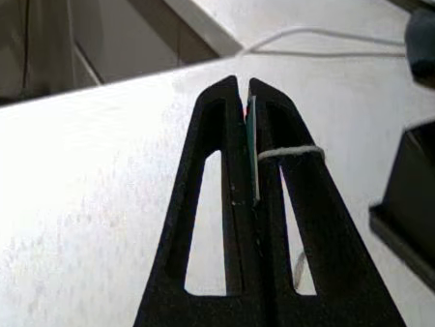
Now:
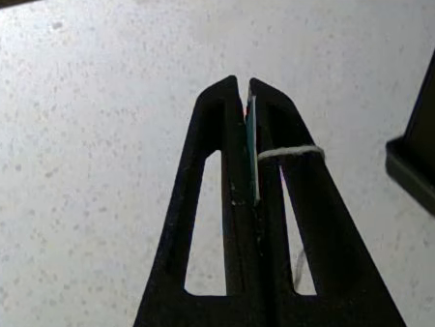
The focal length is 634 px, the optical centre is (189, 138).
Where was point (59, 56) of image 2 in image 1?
[116, 133]
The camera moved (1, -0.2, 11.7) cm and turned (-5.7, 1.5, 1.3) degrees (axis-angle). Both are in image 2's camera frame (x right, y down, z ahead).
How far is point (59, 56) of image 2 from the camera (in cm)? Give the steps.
Same point in image 1: (116, 133)
Lens distortion: small
Corrected for the turn = (116, 133) rotated by (5.7, -1.5, -1.3) degrees = (98, 71)
Disparity in x = 98 - 59 = 39 px
Pixels from centre = 98 - 189 = -91 px
Depth = (focal length * move right - pixels from centre * move ahead) / disparity = (634 * 1 - (-91) * 11.7) / 39 = (634 - (-1064.7)) / 39 = 1698.7 / 39 = 43.6 cm
